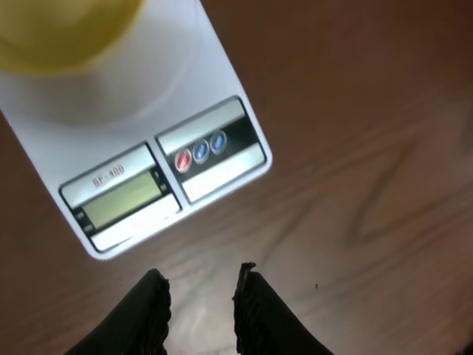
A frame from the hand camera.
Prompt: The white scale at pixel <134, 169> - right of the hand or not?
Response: no

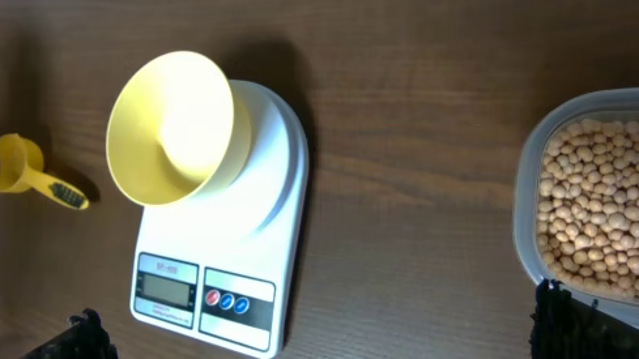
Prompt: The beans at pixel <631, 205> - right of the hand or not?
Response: yes

